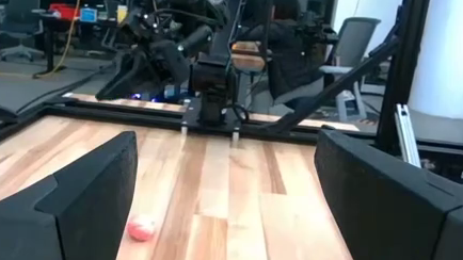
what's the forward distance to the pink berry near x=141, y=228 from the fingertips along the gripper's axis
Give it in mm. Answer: 229
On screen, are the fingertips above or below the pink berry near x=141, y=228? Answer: Above
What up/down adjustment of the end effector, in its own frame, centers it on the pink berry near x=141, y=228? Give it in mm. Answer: down: 245
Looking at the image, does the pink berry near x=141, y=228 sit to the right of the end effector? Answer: No
